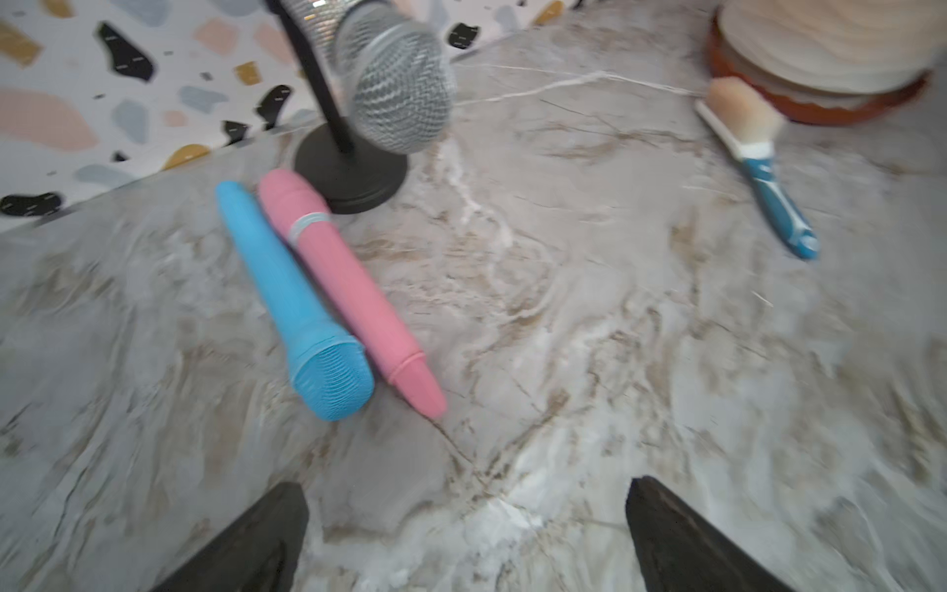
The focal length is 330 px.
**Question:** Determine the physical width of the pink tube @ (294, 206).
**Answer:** 3.1 centimetres

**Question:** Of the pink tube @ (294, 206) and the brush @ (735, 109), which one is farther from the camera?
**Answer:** The brush

